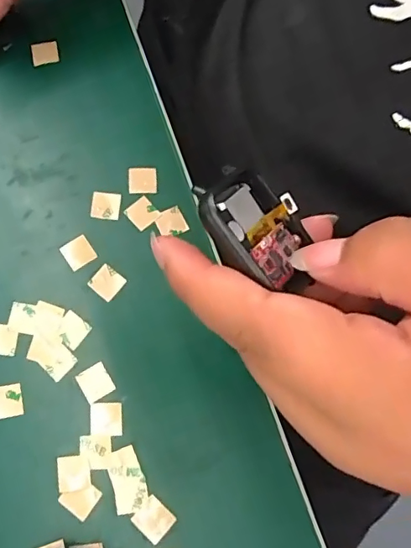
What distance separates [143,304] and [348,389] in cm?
13.9

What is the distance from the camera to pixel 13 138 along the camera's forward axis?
268 millimetres

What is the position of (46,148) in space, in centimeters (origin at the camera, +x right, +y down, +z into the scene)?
(-9.3, -7.3, 27.0)

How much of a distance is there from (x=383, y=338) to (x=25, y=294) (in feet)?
0.581

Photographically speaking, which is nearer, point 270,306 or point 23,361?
point 270,306

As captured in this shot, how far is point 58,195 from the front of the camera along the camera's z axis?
26.4 cm

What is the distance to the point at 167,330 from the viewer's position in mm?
257

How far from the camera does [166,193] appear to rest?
27.4cm

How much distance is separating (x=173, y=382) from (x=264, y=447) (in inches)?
2.04

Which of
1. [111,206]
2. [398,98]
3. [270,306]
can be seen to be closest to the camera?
[270,306]

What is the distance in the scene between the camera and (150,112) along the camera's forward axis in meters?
0.286

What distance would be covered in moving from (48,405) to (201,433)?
2.98 inches

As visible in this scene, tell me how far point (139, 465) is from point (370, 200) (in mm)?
160

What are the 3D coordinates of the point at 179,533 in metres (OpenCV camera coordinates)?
(-0.015, 0.119, 0.236)

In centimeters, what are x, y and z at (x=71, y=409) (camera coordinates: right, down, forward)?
(-6.7, 6.6, 23.8)

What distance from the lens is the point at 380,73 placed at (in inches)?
8.95

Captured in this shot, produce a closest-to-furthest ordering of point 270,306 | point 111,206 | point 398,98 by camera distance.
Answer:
point 270,306 < point 398,98 < point 111,206

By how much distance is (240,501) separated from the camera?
245mm

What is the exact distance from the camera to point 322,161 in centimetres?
24.4

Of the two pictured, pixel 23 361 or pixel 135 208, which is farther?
pixel 135 208

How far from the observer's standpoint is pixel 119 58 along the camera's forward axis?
29.3cm

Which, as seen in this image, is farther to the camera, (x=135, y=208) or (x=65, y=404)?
(x=135, y=208)
